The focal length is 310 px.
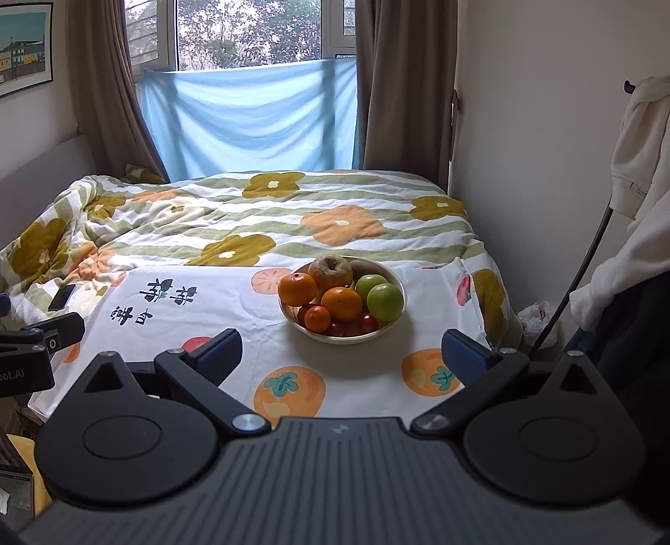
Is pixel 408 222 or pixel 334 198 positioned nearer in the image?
pixel 408 222

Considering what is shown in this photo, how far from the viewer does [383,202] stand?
1.24 metres

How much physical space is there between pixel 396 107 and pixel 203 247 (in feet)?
3.74

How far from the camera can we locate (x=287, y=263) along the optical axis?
89.4cm

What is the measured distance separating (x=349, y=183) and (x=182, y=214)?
736 millimetres

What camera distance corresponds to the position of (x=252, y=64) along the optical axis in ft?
4.77

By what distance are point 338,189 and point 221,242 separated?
555 millimetres

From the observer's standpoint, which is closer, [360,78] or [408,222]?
[408,222]

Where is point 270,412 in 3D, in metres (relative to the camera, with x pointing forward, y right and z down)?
(0.348, -0.084, 0.192)

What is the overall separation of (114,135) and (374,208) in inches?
64.75

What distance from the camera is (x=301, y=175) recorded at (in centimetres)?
141.9

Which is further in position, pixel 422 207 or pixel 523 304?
pixel 422 207

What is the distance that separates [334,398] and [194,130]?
5.770 ft

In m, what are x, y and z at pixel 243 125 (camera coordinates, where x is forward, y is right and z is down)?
(1.624, -0.540, -0.753)

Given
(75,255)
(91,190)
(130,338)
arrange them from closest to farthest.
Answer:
(130,338), (75,255), (91,190)

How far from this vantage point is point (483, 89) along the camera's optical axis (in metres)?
1.11

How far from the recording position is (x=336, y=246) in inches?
39.09

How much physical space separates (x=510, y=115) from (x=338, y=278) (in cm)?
99.0

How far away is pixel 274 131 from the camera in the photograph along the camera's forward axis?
65.17 inches

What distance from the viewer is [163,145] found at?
1.62 m

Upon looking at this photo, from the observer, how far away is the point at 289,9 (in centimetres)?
129.2

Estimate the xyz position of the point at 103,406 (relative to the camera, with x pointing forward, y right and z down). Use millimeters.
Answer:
(50, -54, 34)

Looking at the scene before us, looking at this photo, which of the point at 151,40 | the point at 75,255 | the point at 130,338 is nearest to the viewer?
the point at 130,338
